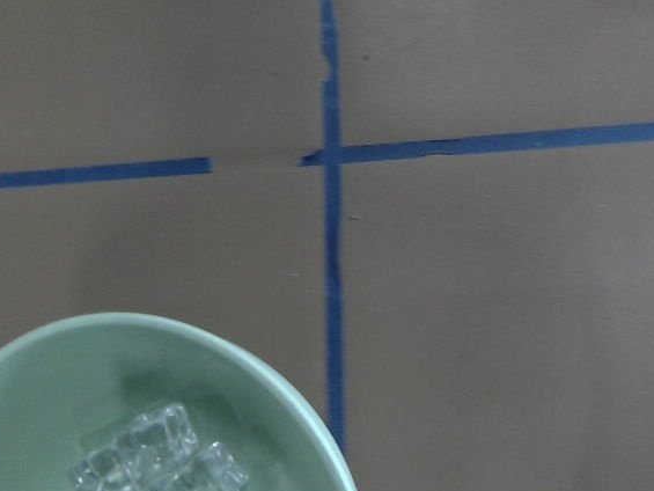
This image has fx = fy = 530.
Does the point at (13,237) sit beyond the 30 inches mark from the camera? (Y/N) N
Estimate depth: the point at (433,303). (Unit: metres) Close to 0.298 metres.
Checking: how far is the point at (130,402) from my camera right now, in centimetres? 19.8 centimetres.
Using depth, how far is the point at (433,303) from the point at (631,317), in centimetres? About 10.2 centimetres.
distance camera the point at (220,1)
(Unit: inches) 13.2 inches, roughly.
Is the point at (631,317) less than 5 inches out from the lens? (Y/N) N
